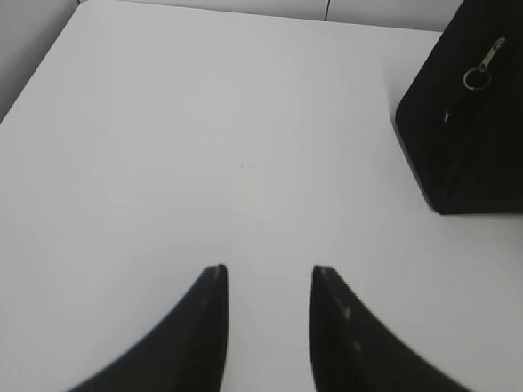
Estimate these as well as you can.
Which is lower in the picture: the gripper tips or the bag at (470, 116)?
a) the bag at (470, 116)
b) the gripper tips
b

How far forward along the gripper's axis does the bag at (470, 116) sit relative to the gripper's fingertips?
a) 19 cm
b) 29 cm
b

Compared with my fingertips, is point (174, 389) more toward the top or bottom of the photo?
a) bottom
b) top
a

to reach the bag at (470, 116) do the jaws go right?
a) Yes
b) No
a

